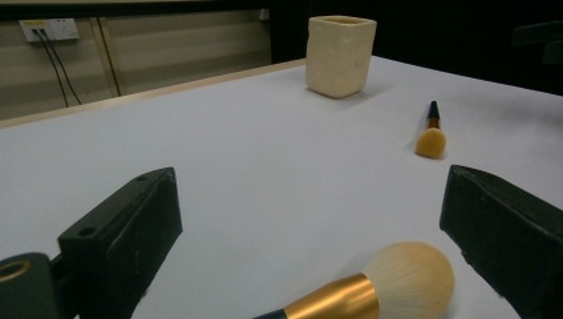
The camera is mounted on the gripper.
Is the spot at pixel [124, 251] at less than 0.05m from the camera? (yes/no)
no
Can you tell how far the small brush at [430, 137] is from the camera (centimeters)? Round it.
That's 31cm.
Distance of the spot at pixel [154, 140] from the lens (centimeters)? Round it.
Somewhere near 33cm.
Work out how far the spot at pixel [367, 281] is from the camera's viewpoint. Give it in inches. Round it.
The spot at pixel [367, 281] sits about 6in away.
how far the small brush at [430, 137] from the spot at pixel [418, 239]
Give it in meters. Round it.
~0.14m
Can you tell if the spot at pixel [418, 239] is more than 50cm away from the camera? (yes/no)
no
